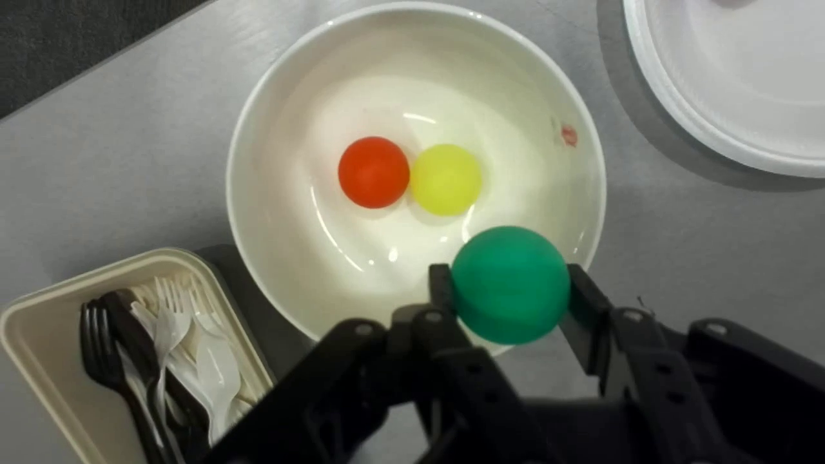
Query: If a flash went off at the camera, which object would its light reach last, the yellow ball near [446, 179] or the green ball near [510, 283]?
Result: the yellow ball
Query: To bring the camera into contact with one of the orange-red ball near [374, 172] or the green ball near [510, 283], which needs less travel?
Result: the green ball
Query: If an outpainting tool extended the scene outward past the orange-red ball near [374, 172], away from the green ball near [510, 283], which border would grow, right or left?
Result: left
